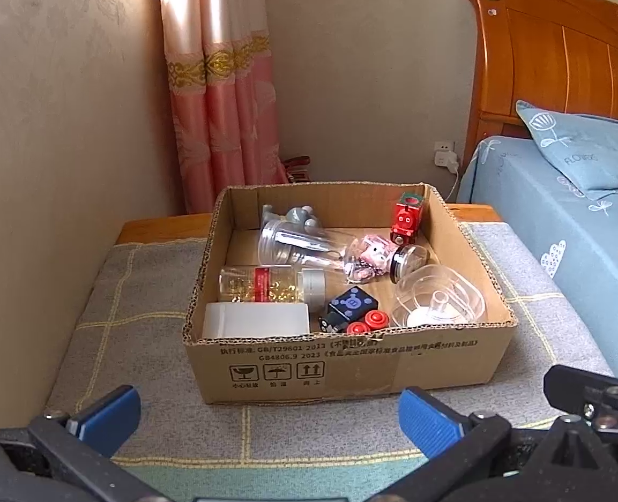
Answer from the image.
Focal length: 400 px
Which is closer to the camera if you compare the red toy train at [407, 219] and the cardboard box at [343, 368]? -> cardboard box
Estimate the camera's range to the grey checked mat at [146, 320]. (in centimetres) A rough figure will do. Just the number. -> 37
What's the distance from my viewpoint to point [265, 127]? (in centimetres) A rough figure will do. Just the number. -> 108
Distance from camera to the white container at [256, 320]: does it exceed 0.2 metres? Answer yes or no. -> yes
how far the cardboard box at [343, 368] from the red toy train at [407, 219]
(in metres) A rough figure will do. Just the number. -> 0.22
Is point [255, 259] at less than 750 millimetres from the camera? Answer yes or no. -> yes
